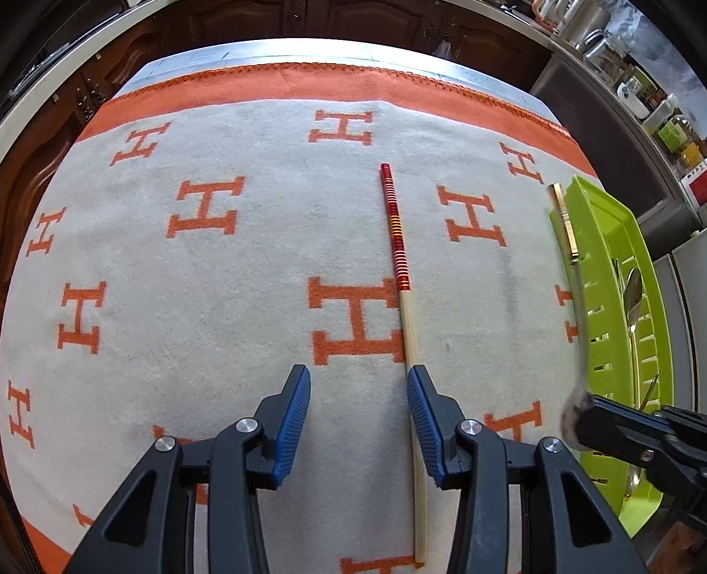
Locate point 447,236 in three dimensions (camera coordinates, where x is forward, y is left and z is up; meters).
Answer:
(0.168, -0.058, 0.032)

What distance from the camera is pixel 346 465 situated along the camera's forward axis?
11.3cm

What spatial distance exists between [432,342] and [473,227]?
87 millimetres

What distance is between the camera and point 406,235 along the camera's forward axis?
16.3 centimetres

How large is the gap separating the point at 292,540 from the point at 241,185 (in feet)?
0.664

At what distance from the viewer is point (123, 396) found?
104mm

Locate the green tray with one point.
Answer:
[600,231]

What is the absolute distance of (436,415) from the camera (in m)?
0.082

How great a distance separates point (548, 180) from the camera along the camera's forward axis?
8.77 inches

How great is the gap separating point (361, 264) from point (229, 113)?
17.5cm

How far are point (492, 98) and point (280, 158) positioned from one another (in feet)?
0.937

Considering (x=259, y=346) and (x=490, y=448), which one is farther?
(x=259, y=346)

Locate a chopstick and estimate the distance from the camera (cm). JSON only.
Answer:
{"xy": [400, 267], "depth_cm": 15.3}

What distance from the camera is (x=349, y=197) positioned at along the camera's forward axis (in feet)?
0.547

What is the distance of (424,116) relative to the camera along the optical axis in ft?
0.710

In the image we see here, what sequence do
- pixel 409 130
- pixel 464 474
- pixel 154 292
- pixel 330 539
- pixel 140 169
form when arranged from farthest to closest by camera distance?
1. pixel 409 130
2. pixel 140 169
3. pixel 154 292
4. pixel 330 539
5. pixel 464 474

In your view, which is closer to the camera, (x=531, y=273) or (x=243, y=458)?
(x=243, y=458)

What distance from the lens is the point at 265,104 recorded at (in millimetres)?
195

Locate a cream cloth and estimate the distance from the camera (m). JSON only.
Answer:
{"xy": [219, 289], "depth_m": 0.135}

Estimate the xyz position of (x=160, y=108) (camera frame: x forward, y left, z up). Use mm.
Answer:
(185, 186, 178)
